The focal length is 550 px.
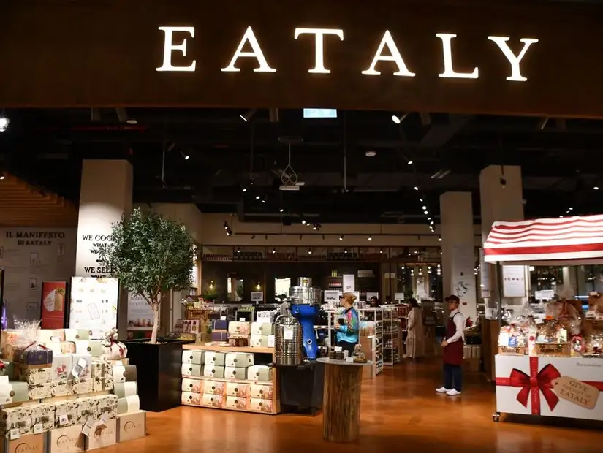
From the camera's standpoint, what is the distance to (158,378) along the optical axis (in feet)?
23.5

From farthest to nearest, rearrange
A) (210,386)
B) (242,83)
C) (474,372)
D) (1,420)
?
(474,372), (210,386), (1,420), (242,83)

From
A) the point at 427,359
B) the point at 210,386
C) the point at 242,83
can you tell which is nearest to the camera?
the point at 242,83

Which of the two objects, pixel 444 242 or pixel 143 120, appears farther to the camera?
pixel 444 242

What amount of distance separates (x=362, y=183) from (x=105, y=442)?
27.4 ft

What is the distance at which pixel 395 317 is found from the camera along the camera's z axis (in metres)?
13.4

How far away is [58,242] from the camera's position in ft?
42.2

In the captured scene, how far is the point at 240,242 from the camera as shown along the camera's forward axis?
17.4m

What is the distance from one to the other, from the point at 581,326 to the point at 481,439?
190 cm

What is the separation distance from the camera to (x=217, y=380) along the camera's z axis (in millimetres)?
7383

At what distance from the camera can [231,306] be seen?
1328cm

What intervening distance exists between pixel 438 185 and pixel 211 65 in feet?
32.7

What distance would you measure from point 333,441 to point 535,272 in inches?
508

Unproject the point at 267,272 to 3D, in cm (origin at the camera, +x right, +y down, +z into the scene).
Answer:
(-111, 150, 1791)

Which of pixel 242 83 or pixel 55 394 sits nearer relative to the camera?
pixel 242 83

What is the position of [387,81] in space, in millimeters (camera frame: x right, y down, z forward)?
(452, -767, 2928)

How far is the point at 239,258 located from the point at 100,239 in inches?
339

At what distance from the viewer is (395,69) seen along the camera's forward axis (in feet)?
9.64

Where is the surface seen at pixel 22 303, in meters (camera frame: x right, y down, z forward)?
(-6.35, 1.75, 12.60)

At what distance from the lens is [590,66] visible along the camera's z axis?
10.0ft

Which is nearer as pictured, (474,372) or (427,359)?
(474,372)

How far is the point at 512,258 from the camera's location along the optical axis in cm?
677

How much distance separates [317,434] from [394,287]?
12491 mm
